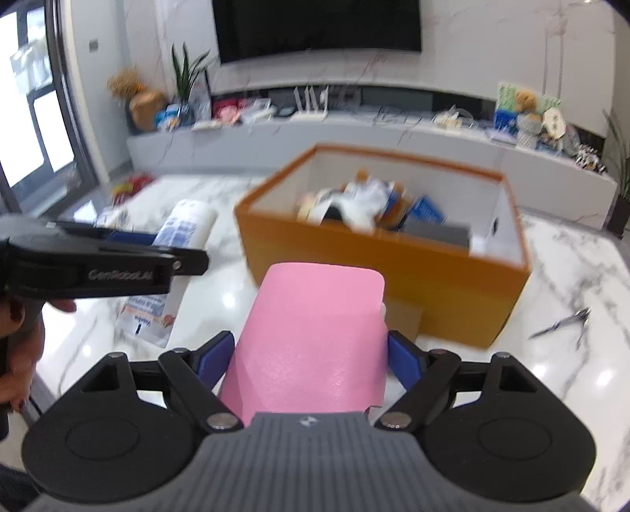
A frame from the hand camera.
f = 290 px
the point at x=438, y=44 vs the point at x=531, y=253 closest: point at x=531, y=253
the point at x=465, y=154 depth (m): 1.201
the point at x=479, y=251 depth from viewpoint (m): 0.385
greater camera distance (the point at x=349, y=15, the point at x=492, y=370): point at x=349, y=15
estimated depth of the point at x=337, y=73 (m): 1.393
